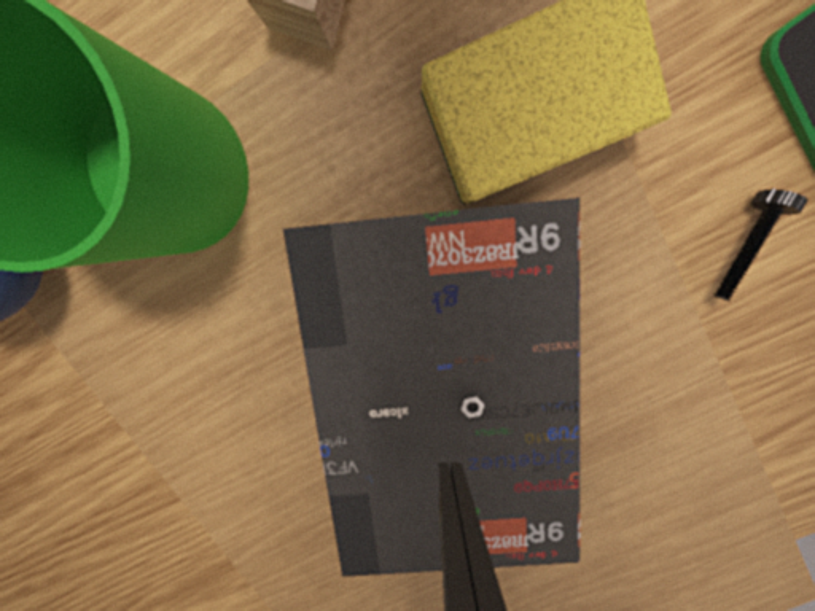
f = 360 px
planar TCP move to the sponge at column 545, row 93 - 4.5 cm to the right; 12.5 cm up.
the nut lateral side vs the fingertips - Right.
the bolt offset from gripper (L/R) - 16.1 cm to the right.
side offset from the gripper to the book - 0.8 cm to the left.
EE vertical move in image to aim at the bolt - Up.
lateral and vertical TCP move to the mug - 17.6 cm to the left; 10.6 cm up.
